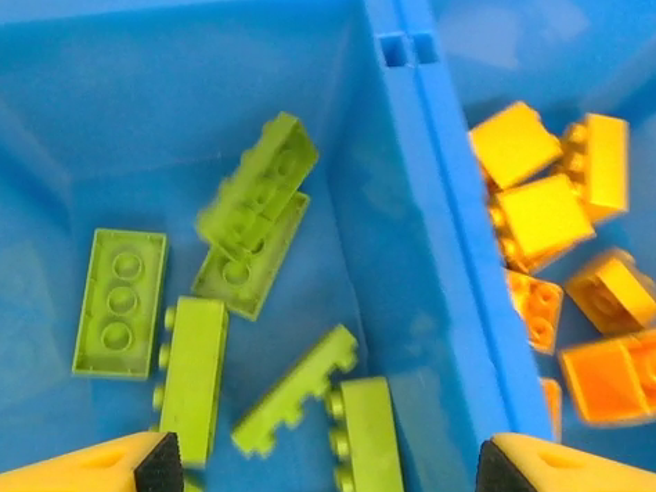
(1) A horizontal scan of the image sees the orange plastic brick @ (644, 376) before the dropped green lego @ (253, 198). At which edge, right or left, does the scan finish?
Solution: left
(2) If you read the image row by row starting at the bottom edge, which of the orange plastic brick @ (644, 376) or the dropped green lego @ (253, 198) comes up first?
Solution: the orange plastic brick
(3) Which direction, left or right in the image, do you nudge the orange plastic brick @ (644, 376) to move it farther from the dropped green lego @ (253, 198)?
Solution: right
